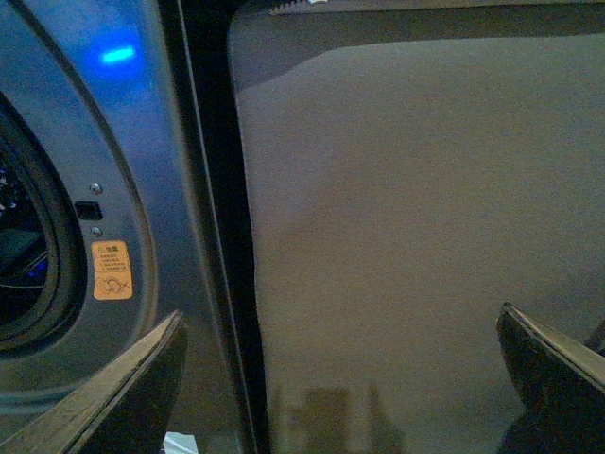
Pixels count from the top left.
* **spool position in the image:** Can't see any spool
* **machine pixel:** (142, 170)
